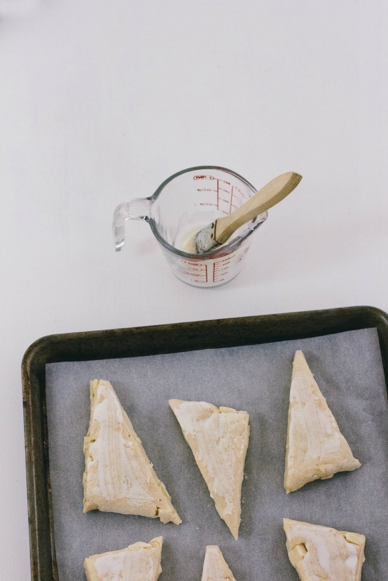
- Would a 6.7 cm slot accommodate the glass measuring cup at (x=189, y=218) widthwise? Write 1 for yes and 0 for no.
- 0
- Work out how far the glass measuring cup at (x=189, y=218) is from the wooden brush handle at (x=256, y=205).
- approx. 125 mm
